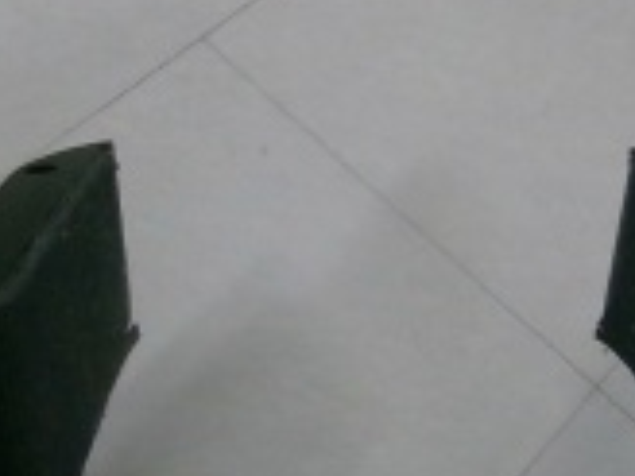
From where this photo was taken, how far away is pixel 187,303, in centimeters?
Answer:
13.2 cm
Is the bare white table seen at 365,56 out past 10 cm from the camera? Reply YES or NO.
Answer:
YES
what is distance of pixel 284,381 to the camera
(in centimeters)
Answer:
12.8 cm
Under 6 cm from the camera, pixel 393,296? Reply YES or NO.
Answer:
NO
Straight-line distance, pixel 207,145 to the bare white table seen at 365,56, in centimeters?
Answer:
3.6 cm
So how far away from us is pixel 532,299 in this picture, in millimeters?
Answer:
140 mm
